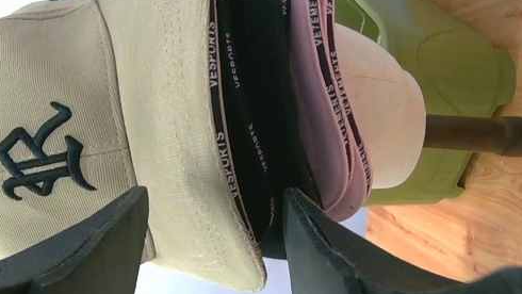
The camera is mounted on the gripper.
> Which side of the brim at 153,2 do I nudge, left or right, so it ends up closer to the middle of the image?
left
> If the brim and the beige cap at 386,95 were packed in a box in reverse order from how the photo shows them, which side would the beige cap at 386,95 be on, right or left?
left
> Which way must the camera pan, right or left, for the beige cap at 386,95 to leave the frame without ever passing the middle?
left
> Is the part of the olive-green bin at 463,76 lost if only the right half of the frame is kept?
no
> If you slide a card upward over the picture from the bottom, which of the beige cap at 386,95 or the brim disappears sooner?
the beige cap
